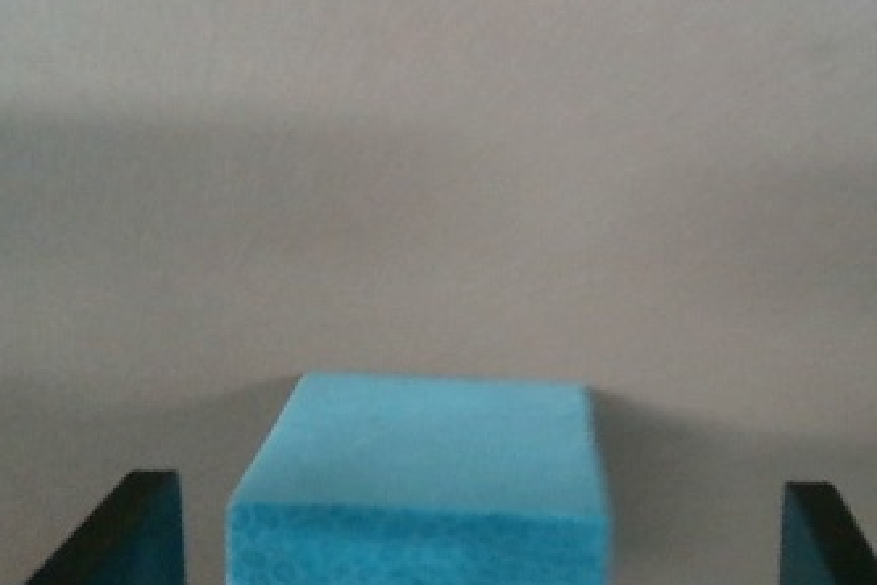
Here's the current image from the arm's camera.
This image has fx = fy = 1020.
How much do the fingers need to go left or right to get in line with the light blue block seen at 420,520, in inches? Answer in a sentence.
I'd say 0.3 inches left.
Wrist camera view: which way, up or down, to aim the gripper at the light blue block seen at 420,520? Answer in a sentence.
The gripper should go up.
